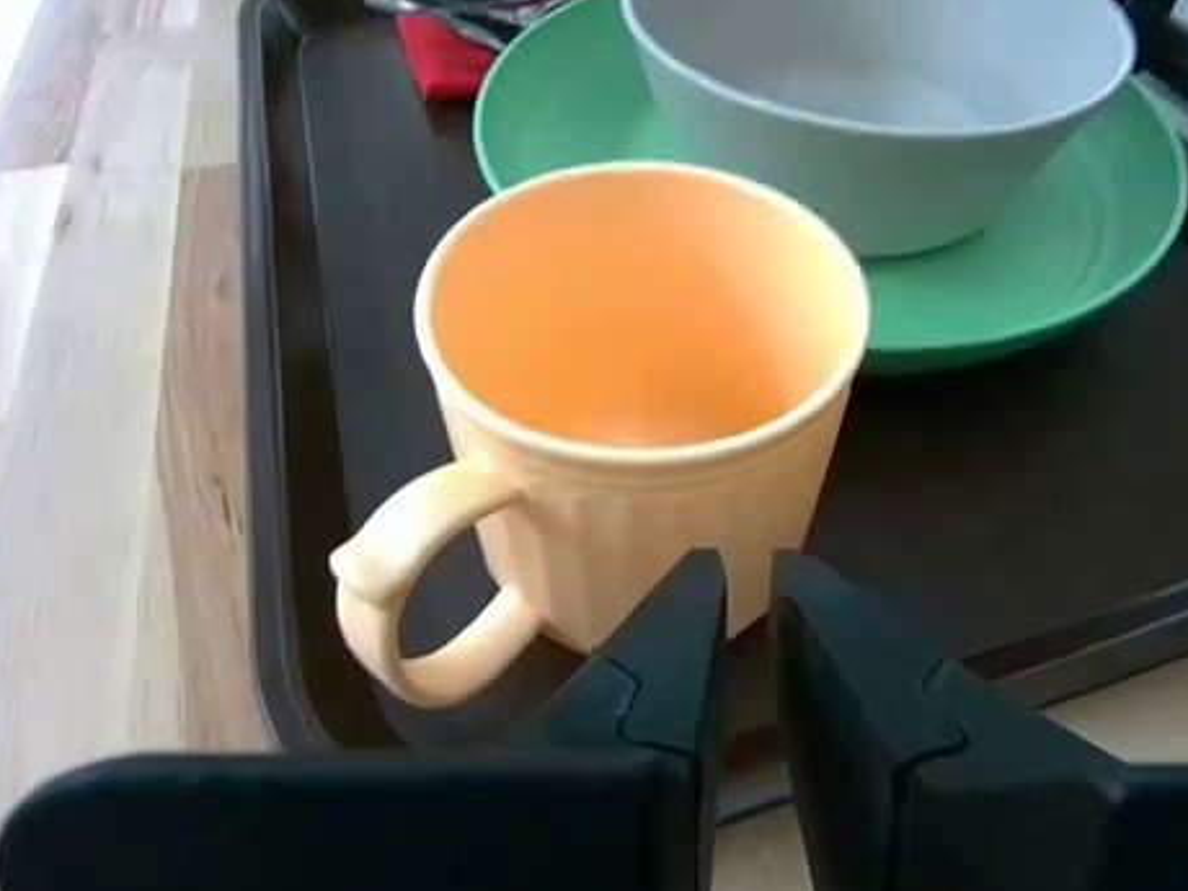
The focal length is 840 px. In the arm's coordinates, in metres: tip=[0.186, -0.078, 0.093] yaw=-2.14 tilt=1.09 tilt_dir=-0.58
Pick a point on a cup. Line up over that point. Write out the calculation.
Cup: pixel (641, 300)
Where the gripper would land: (717, 848)
Offset right in the image ~ -0.019 m
Offset up in the image ~ 0.106 m
Image right, in the arm's axes = (cos(yaw), sin(yaw)) = (cos(-2.14), sin(-2.14)) = (-0.539, -0.842)
Image up, in the arm's axes = (-sin(yaw), cos(yaw)) = (0.842, -0.539)
Move = offset right * image right + offset up * image up = -0.019 * (-0.539, -0.842) + 0.106 * (0.842, -0.539) = (0.099, -0.041) m
New position = tip + move = (0.186, -0.078) + (0.099, -0.041) = (0.285, -0.119) m
Distance to move = sqrt(0.099**2 + (-0.041)**2) = 0.107 m
Already lined up (within 0.02 m)? 0.107 >= 0.02, so no
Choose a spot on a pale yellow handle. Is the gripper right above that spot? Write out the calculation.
Pale yellow handle: pixel (453, 494)
Where the gripper would land: (717, 848)
Offset right in the image ~ -0.049 m
Offset up in the image ~ 0.033 m
Image right, in the arm's axes = (cos(yaw), sin(yaw)) = (cos(-2.14), sin(-2.14)) = (-0.539, -0.842)
Image up, in the arm's axes = (-sin(yaw), cos(yaw)) = (0.842, -0.539)
Move = offset right * image right + offset up * image up = -0.049 * (-0.539, -0.842) + 0.033 * (0.842, -0.539) = (0.054, 0.023) m
New position = tip + move = (0.186, -0.078) + (0.054, 0.023) = (0.240, -0.055) m
Distance to move = sqrt(0.054**2 + 0.023**2) = 0.059 m
Lined up (within 0.02 m)? 0.059 >= 0.02, so no
